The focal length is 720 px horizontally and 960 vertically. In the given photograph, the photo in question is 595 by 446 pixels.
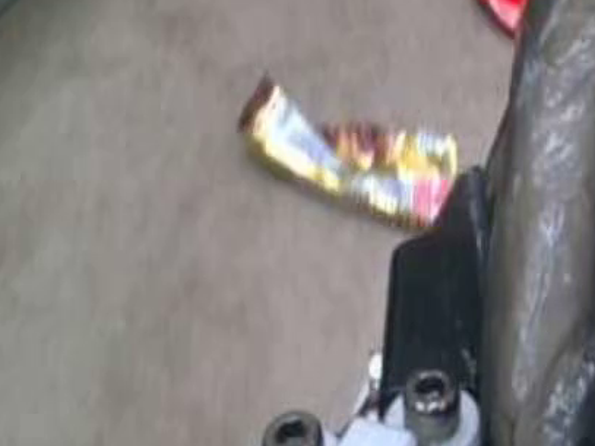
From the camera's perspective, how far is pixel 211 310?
0.533 m

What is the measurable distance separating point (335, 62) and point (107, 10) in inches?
8.37

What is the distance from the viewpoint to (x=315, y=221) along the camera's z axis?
0.584 metres

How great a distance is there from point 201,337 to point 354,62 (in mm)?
274

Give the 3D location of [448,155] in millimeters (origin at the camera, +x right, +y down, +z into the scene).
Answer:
(127, -41, 594)

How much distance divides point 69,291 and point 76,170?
93 mm

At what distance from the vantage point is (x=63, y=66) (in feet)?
2.173

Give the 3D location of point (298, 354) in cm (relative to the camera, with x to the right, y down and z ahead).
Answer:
(0.3, 7.0, 51.7)

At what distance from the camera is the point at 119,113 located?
2.086 ft

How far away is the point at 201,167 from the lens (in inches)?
23.97

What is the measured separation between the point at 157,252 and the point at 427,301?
0.453m

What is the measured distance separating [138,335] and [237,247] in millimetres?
89

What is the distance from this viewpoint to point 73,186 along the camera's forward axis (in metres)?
0.588

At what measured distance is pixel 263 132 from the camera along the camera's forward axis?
61.4 cm

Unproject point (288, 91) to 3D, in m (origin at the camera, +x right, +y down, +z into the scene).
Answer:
(-0.006, -0.089, 0.669)

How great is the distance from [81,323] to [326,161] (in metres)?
0.206

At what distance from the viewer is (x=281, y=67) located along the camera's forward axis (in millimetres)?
685

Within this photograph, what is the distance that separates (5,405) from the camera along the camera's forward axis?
48.3cm
